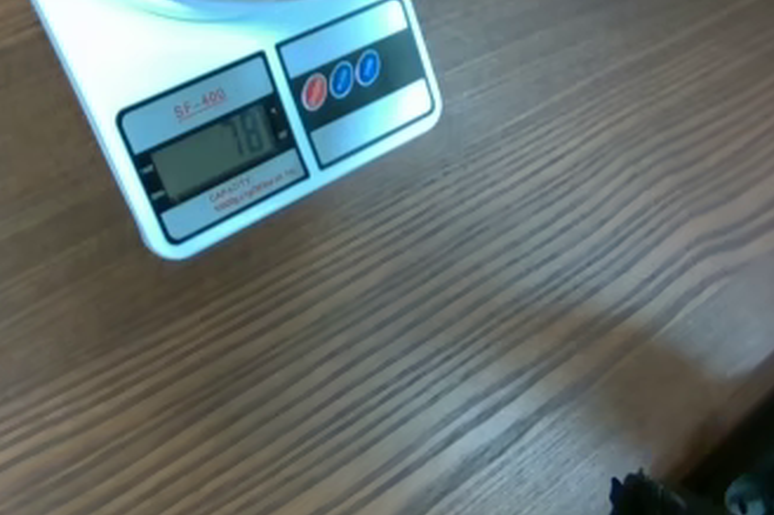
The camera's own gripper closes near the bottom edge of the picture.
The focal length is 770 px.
(1) How far is the scale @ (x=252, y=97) displaced sideways from the gripper fingers (mm)?
Solution: 10 to the left
(2) What is the lateral distance, with direction, from the gripper tips to the display (mm)?
Solution: 18 to the left
(3) How far in the gripper's pointing direction does the display lie beyond the fingertips (mm)? Number only.
Solution: 216
(4) Is the scale still farther away than 500mm along the line the tool tip is pointing? True or false?
Solution: False.
